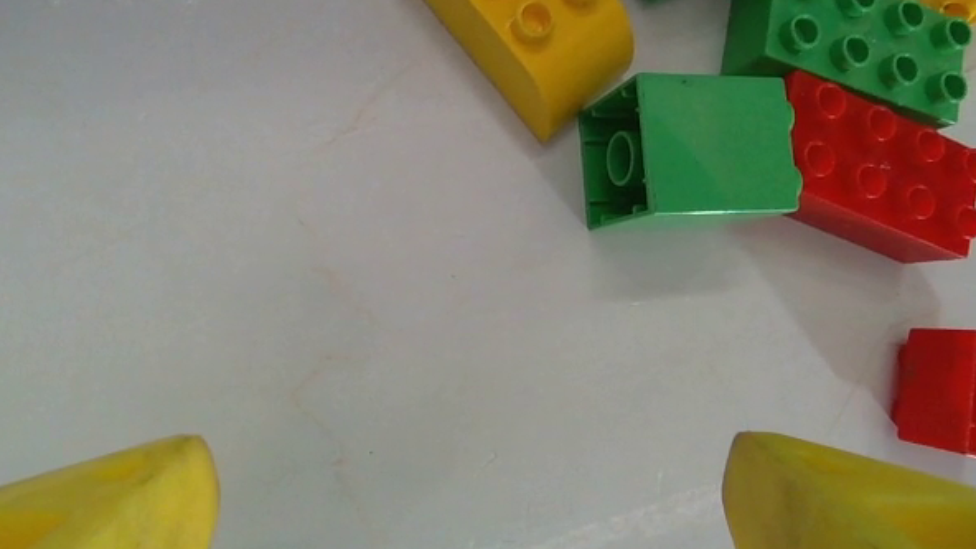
**If this photo were rotated 90 degrees clockwise, would the red block at (887, 170) be below or above the tipped green block at (689, 145)?**
below

**If the image were mirrored left-to-right, which side would the red block at (887, 170) be on relative to the tipped green block at (689, 145), right or left?**
left

